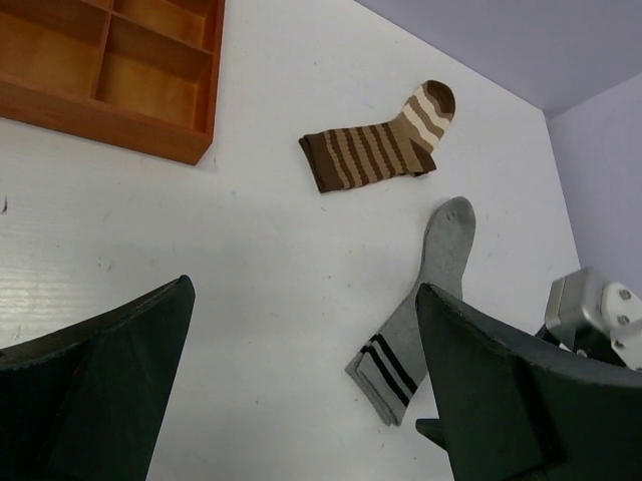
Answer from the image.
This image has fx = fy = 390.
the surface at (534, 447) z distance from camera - 6.8 cm
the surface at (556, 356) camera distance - 8.1 cm
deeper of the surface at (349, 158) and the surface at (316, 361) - the surface at (349, 158)
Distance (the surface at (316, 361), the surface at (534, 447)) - 32.4 cm
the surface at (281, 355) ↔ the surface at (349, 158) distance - 24.0 cm
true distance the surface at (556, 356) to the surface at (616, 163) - 87.9 cm
